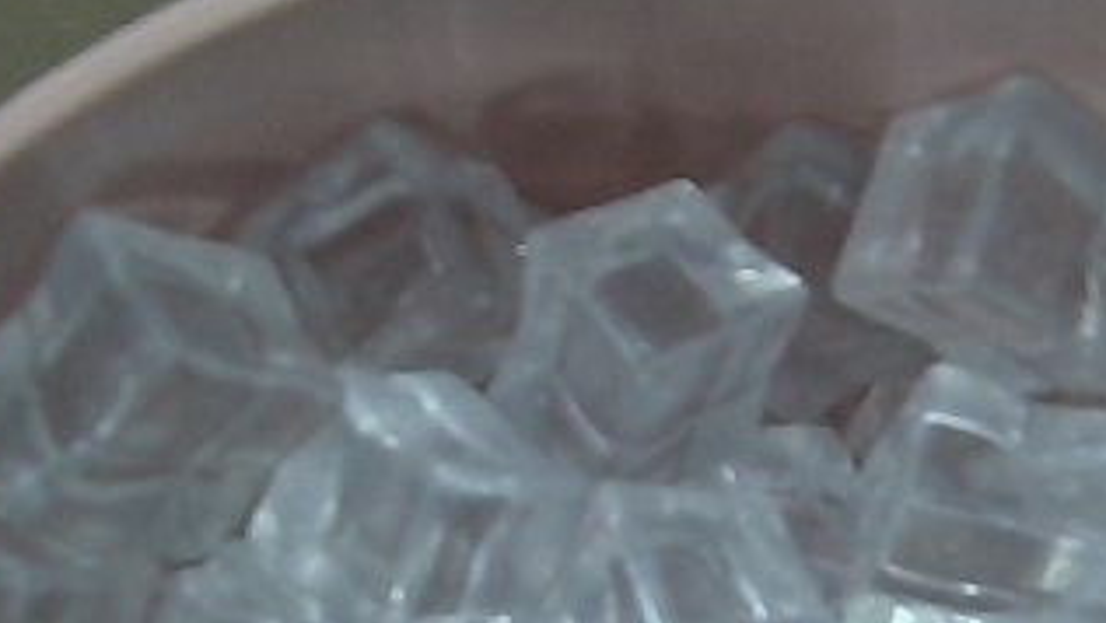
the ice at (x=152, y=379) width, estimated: 2.7 centimeters.
